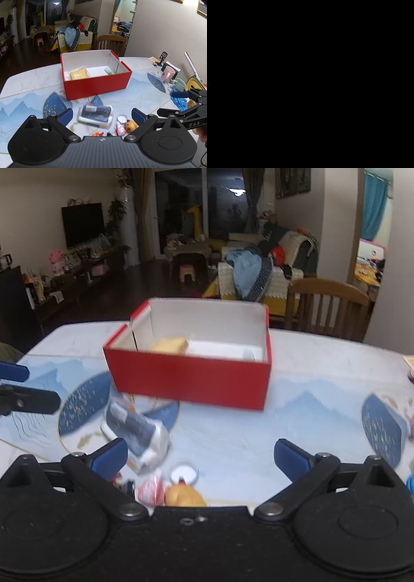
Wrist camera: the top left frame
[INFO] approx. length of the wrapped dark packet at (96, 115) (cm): 11.8
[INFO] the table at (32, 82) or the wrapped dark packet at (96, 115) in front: wrapped dark packet
